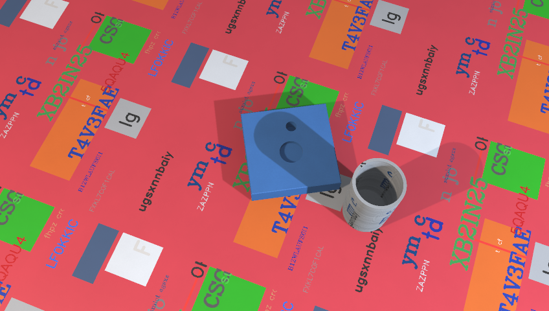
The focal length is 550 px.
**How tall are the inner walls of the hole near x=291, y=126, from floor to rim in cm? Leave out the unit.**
1

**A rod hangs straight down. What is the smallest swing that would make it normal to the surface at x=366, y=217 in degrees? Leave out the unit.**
89

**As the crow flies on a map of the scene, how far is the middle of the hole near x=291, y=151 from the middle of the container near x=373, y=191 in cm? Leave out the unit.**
7

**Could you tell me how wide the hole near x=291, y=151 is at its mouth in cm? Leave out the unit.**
2

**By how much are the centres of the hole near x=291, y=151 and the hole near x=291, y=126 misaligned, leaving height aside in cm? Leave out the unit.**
2

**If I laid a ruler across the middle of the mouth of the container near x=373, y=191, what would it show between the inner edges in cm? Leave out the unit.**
3

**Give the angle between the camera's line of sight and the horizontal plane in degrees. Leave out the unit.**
67

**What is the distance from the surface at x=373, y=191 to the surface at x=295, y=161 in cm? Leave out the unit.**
6

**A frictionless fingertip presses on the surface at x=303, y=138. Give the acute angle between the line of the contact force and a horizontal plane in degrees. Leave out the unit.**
90

